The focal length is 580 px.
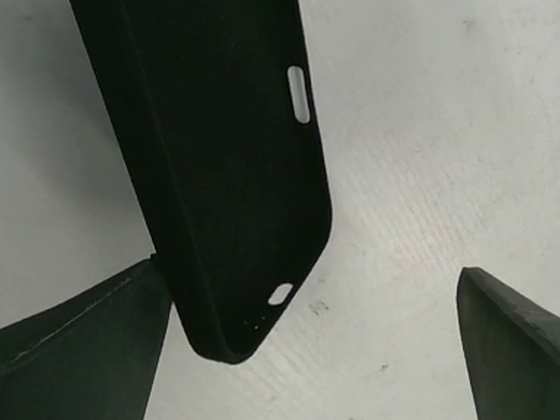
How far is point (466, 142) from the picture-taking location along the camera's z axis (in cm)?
22.0

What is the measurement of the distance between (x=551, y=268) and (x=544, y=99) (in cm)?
8.9

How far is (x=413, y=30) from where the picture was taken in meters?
0.193

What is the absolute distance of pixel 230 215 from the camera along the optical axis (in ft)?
0.556

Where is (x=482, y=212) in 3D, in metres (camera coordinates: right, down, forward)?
(0.086, 0.001, 0.239)

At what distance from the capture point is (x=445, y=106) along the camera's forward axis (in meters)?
0.210

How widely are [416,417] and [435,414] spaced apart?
1.1 cm

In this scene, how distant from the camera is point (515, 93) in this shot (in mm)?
217

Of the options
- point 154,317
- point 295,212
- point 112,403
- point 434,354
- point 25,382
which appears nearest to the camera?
point 25,382

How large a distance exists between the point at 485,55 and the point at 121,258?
0.147 m

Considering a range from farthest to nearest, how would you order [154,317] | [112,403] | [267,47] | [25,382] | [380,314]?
[380,314] → [267,47] → [154,317] → [112,403] → [25,382]

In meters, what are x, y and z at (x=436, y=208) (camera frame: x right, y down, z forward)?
(0.064, -0.001, 0.230)

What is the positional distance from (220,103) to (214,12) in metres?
0.024

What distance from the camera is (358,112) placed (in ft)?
0.658

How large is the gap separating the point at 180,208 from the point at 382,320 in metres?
0.130

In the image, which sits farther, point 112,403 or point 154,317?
point 154,317

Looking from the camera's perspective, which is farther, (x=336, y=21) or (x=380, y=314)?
(x=380, y=314)

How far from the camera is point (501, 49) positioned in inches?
8.14

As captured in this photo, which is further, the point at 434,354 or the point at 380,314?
the point at 434,354

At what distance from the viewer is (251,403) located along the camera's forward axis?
0.245 metres

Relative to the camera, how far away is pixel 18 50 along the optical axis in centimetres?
16.1

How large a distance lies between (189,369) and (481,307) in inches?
5.39

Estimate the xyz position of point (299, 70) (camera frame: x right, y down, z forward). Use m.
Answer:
(0.007, -0.045, 0.186)
